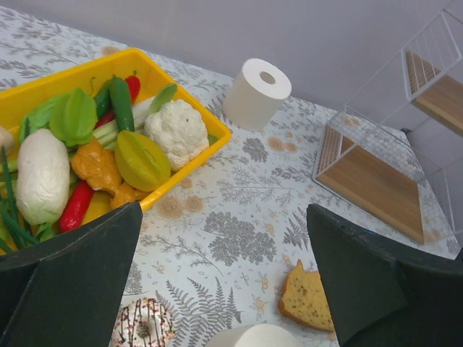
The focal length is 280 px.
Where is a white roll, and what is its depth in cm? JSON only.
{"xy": [261, 87], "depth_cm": 53.2}
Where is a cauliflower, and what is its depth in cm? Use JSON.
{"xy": [176, 128], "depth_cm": 42.0}
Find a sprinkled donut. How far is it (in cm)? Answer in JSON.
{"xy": [143, 324], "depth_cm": 32.7}
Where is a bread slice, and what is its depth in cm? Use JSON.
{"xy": [302, 303], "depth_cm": 42.1}
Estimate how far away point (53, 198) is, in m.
0.33
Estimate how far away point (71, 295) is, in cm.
8.5
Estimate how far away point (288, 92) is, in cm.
55.9
